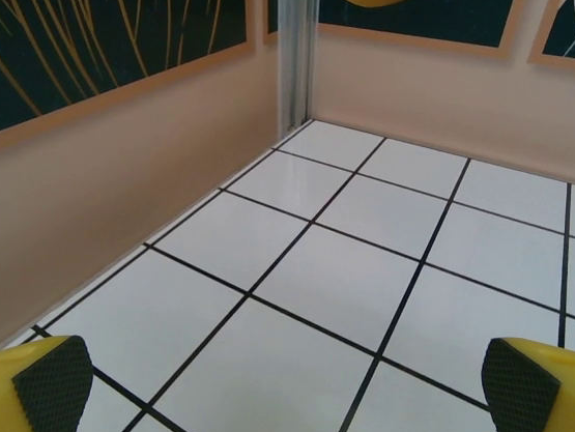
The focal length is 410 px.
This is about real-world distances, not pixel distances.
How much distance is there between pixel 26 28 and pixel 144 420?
9.93 inches

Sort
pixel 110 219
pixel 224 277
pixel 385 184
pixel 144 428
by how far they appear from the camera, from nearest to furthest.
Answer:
pixel 144 428 → pixel 224 277 → pixel 110 219 → pixel 385 184

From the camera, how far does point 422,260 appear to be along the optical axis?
0.331 meters

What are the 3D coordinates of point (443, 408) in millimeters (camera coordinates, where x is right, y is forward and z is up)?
(88, 234, -109)

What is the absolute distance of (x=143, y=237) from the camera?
384 millimetres

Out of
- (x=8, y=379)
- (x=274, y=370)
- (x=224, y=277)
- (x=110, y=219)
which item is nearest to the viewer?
(x=8, y=379)

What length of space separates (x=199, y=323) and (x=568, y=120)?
1.397ft

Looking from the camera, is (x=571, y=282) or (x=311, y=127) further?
(x=311, y=127)

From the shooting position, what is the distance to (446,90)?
47.8cm

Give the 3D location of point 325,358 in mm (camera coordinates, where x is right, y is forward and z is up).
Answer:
(24, 258, -89)

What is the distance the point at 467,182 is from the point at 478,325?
0.191 m

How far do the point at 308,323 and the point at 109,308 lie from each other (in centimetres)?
14.0

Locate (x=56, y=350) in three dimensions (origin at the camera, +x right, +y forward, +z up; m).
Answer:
(-0.046, 0.081, -0.027)

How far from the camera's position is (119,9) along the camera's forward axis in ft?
1.019

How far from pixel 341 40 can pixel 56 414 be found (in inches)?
20.27

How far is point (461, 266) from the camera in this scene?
0.326 m

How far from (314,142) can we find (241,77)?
0.375ft

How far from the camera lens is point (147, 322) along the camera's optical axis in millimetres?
278

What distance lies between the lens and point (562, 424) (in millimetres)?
70

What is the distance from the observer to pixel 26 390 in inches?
2.81

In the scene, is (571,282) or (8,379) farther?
(571,282)

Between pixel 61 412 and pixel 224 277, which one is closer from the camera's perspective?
pixel 61 412

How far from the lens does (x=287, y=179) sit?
16.82 inches
